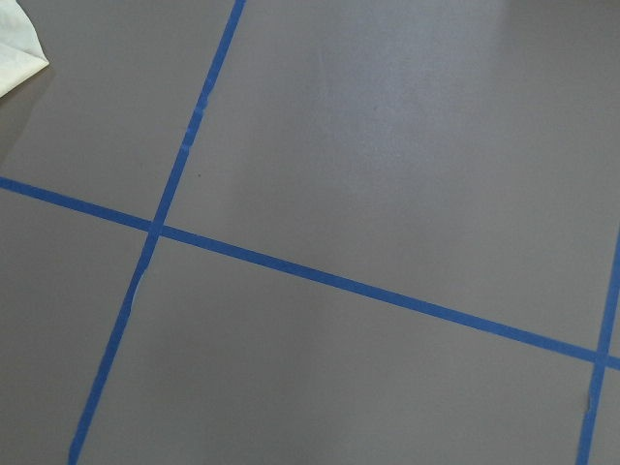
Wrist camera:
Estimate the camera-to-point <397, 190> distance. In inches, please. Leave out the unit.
15.9
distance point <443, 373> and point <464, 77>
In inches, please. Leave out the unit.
10.7
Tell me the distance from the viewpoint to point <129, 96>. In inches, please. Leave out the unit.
16.5
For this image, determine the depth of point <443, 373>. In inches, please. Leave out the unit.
14.9
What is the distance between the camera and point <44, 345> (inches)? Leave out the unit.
15.0
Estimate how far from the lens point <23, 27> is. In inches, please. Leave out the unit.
16.9
